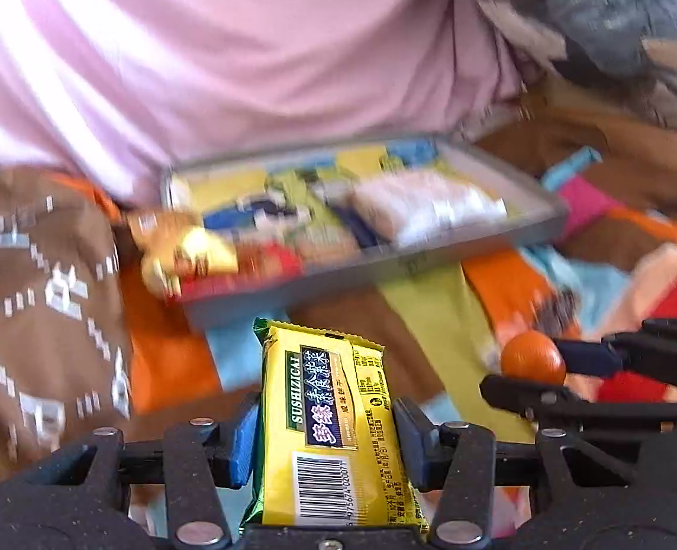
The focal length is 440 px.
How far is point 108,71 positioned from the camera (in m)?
0.387

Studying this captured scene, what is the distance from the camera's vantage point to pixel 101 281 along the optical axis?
0.259m

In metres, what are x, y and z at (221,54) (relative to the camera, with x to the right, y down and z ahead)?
(-0.132, -0.253, 0.446)

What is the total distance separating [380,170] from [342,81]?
12.6cm

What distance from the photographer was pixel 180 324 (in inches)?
12.16

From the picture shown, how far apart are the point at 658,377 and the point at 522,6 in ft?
1.649

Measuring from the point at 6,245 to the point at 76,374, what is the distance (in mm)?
109

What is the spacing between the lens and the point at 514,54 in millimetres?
619

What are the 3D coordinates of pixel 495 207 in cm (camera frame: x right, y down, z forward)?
(12.4, -5.4, 33.1)

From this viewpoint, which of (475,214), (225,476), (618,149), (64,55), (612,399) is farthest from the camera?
(618,149)

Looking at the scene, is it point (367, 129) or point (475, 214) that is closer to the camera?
point (475, 214)

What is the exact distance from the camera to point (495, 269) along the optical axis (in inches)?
13.80

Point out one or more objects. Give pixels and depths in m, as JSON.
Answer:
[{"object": "pink sheet", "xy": [178, 22], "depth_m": 0.412}, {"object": "yellow snack packet", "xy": [335, 430], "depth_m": 0.127}, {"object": "small orange", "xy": [533, 356], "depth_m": 0.195}, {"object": "grey tray", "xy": [373, 271], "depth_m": 0.316}, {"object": "patchwork bedspread", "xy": [421, 306], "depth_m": 0.317}]

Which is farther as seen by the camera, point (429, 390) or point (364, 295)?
point (364, 295)

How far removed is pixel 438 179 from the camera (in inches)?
14.60

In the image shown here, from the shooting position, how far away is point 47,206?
24.5 cm

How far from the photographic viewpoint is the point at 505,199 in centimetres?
45.5

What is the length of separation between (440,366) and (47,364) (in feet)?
0.793
